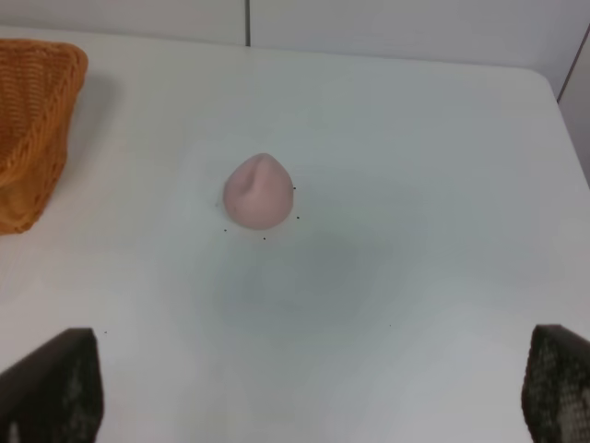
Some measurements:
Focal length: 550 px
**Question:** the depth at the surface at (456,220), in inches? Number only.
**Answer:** 20.2

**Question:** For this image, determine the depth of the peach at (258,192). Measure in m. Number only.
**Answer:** 0.473

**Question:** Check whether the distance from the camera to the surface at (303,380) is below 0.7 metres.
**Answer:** yes

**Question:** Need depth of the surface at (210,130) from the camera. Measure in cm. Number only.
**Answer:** 59.5

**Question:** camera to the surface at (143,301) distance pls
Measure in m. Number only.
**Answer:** 0.448

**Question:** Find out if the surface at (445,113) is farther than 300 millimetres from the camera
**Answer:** yes

